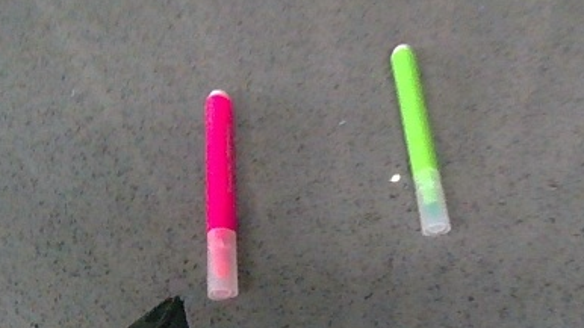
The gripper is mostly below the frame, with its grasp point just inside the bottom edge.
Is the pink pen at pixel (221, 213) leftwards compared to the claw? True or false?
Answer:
True
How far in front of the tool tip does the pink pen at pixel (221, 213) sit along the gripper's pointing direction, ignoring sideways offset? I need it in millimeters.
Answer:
Along where the gripper points, the separation between its tips and the pink pen at pixel (221, 213) is 196mm.
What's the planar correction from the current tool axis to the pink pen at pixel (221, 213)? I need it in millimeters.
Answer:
The sideways and vertical offset from the gripper's axis to the pink pen at pixel (221, 213) is 91mm left and 107mm down.
